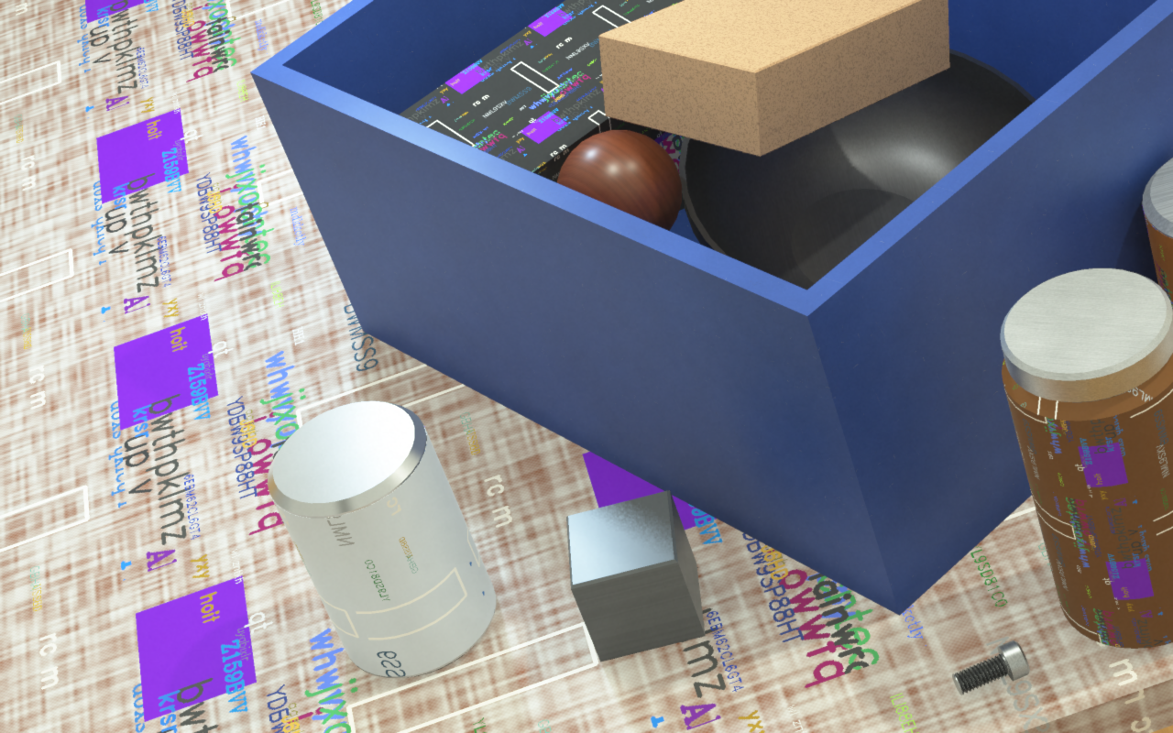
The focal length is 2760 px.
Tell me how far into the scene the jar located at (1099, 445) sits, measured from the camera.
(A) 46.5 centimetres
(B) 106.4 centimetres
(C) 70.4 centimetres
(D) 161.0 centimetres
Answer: (B) 106.4 centimetres
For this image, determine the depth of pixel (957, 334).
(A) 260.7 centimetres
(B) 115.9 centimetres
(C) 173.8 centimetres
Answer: (B) 115.9 centimetres
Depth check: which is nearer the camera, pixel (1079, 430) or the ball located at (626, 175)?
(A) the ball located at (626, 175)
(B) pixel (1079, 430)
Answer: (B) pixel (1079, 430)
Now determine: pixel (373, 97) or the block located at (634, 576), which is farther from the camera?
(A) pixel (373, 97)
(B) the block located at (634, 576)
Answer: (A) pixel (373, 97)
